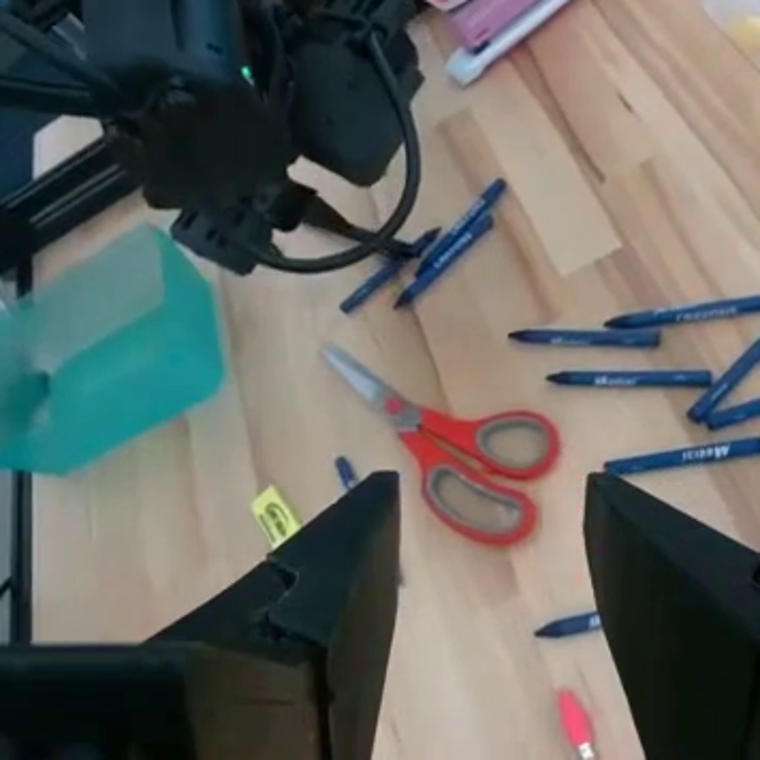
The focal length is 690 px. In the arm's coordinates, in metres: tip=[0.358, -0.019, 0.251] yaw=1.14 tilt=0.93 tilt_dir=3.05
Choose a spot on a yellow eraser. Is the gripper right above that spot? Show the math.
Yellow eraser: pixel (276, 517)
Where the gripper would land: (679, 665)
Offset right in the image ≈ -0.222 m
Offset up in the image ≈ 0.093 m
Image right, in the arm's axes = (cos(yaw), sin(yaw)) = (cos(1.14), sin(1.14)) = (0.418, 0.909)
Image up, in the arm's axes = (-sin(yaw), cos(yaw)) = (-0.909, 0.418)
Move = offset right × image right + offset up × image up = -0.222 × (0.418, 0.909) + 0.093 × (-0.909, 0.418) = (-0.177, -0.163) m
Goal = tip + move = (0.358, -0.019) + (-0.177, -0.163) = (0.181, -0.182) m
Distance to move = √((-0.177)² + (-0.163)²) = 0.241 m
Lined up (within 0.02 m)? 0.241 ≥ 0.02, so no
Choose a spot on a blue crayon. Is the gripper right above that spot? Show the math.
Blue crayon: pixel (669, 314)
Where the gripper would land: (679, 665)
Offset right in the image ≈ 0.023 m
Offset up in the image ≈ 0.179 m
Image right, in the arm's axes = (cos(yaw), sin(yaw)) = (cos(1.14), sin(1.14)) = (0.418, 0.909)
Image up, in the arm's axes = (-sin(yaw), cos(yaw)) = (-0.909, 0.418)
Move = offset right × image right + offset up × image up = 0.023 × (0.418, 0.909) + 0.179 × (-0.909, 0.418) = (-0.153, 0.096) m
Goal = tip + move = (0.358, -0.019) + (-0.153, 0.096) = (0.205, 0.077) m
Distance to move = √((-0.153)² + 0.096²) = 0.181 m
Lined up (within 0.02 m)? 0.181 ≥ 0.02, so no
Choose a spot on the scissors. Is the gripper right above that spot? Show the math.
Scissors: pixel (509, 440)
Where the gripper would land: (679, 665)
Offset right in the image ≈ -0.073 m
Offset up in the image ≈ 0.121 m
Image right, in the arm's axes = (cos(yaw), sin(yaw)) = (cos(1.14), sin(1.14)) = (0.418, 0.909)
Image up, in the arm's axes = (-sin(yaw), cos(yaw)) = (-0.909, 0.418)
Move = offset right × image right + offset up × image up = -0.073 × (0.418, 0.909) + 0.121 × (-0.909, 0.418) = (-0.141, -0.016) m
Goal = tip + move = (0.358, -0.019) + (-0.141, -0.016) = (0.217, -0.035) m
Distance to move = √((-0.141)² + (-0.016)²) = 0.142 m
Lined up (within 0.02 m)? 0.142 ≥ 0.02, so no
